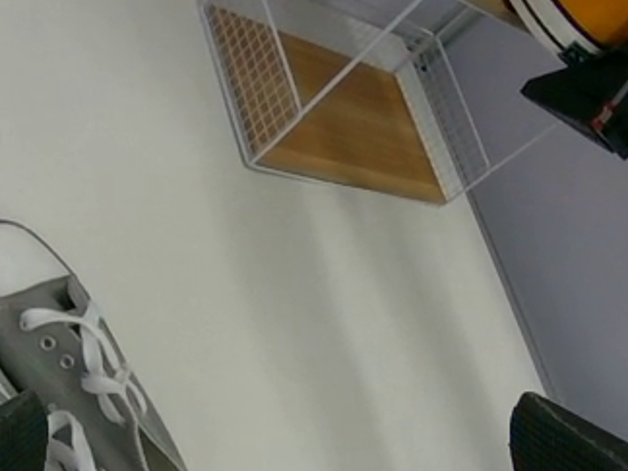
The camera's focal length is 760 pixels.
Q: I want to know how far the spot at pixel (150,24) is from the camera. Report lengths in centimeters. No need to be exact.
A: 73 cm.
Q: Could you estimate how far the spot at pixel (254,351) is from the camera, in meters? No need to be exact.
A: 0.60 m.
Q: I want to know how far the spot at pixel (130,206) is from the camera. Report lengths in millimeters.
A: 598 mm.
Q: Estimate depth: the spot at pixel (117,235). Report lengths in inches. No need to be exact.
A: 23 in.
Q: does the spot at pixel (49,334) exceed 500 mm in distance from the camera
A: Nope.
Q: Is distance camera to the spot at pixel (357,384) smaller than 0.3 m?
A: Nope.
